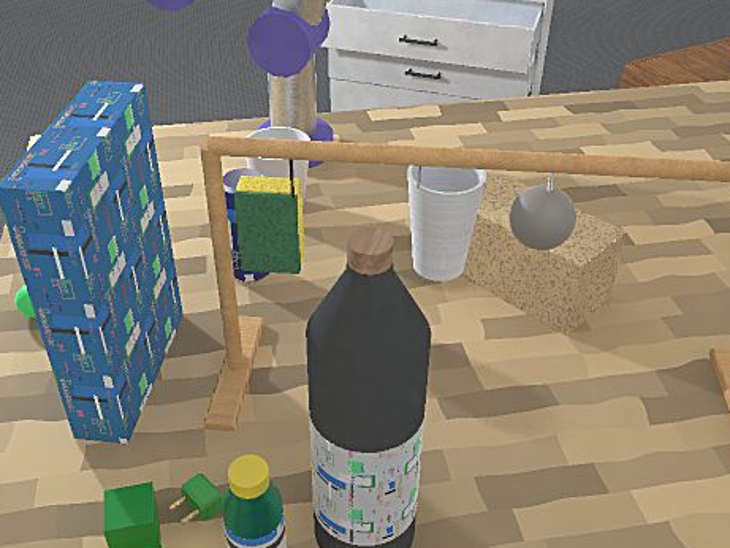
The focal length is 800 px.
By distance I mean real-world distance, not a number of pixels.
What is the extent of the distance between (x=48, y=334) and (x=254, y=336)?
243 mm

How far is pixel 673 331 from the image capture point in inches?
35.87

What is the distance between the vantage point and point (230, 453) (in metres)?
0.77

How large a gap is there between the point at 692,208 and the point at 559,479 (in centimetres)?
53.1

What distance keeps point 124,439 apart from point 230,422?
102 millimetres

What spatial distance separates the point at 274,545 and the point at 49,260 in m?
0.29

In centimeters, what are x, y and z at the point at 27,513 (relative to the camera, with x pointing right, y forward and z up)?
(-30.1, 71.0, -21.4)

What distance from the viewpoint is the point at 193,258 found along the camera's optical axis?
1.01 metres

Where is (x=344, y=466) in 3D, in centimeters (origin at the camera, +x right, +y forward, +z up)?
(-1.5, 58.9, -14.1)

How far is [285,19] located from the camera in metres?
1.04

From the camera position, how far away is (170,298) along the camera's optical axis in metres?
0.87

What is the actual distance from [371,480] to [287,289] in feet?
1.32

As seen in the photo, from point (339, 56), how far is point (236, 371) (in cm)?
187.5

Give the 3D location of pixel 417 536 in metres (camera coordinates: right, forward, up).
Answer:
(0.045, 0.699, -0.228)

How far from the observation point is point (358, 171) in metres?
1.18

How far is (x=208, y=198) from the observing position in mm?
705

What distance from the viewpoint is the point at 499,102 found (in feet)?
4.46

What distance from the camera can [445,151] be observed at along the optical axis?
660 millimetres
